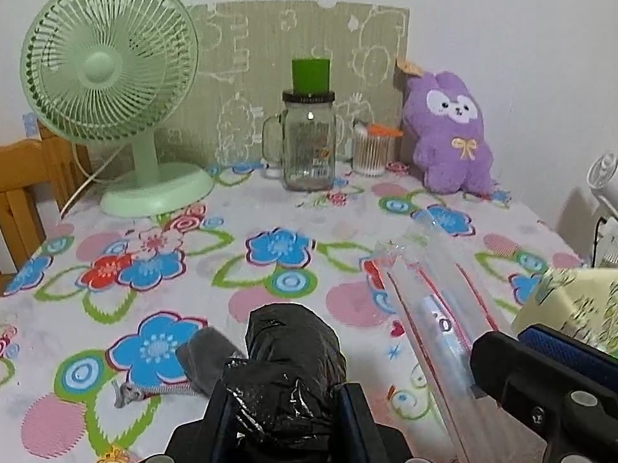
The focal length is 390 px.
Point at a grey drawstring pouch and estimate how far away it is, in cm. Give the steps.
Location: (204, 356)
Opposite edges: (187, 379), (224, 334)
Apparent span = sqrt((224 - 187)^2 + (379 - 334)^2) = 58 px
Physical span ≈ 3.7 cm
Depth = focal length * physical span / apparent span = 390 * 3.7 / 58 = 24.9 cm
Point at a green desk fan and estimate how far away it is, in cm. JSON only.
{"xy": [115, 94], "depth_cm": 36.5}
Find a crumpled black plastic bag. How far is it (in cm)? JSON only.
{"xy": [291, 356], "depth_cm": 11.9}
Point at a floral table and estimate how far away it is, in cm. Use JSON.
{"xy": [153, 253], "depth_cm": 41.9}
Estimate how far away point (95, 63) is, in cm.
33.3
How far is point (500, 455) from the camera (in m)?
0.118
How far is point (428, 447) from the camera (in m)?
0.224
